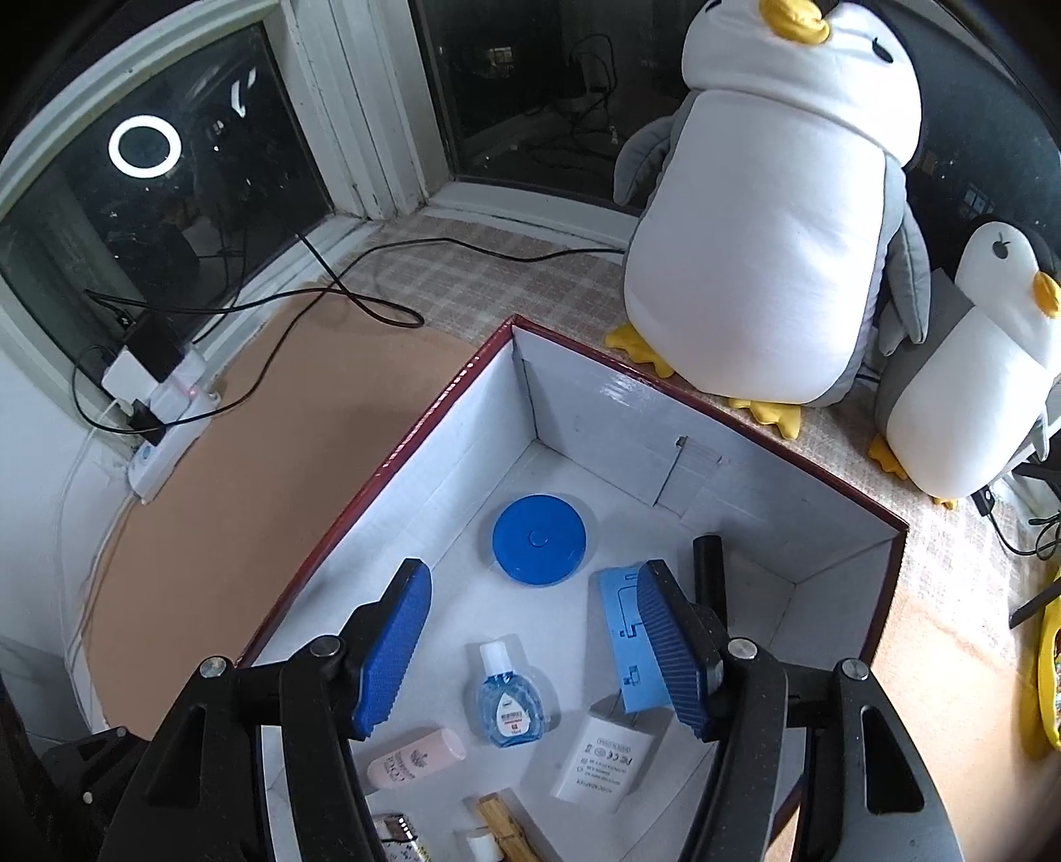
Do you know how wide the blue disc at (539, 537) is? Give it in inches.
around 1.9 inches
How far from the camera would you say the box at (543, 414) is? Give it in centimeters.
around 22.3 centimeters
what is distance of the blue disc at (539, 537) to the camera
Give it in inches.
around 8.4 inches
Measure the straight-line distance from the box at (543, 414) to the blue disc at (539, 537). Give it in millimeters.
around 66 millimeters
